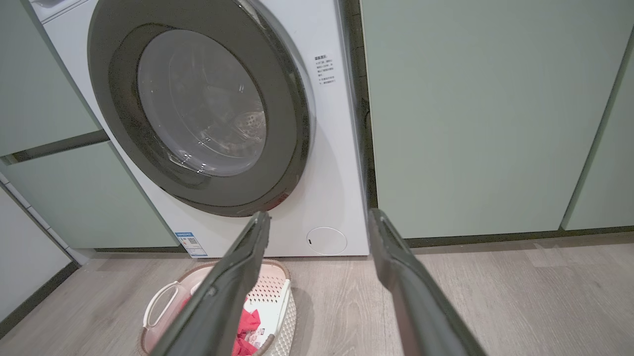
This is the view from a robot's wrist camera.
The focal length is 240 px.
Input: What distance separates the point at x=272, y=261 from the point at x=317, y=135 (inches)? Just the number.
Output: 12.1
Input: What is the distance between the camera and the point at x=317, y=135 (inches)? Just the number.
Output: 20.0
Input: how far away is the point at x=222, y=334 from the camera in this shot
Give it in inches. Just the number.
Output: 2.4
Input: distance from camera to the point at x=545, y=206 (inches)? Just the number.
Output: 21.0
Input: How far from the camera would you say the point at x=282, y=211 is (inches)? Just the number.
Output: 25.4
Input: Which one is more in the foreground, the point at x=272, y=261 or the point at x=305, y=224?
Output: point at x=272, y=261
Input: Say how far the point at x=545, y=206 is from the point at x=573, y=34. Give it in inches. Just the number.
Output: 14.1
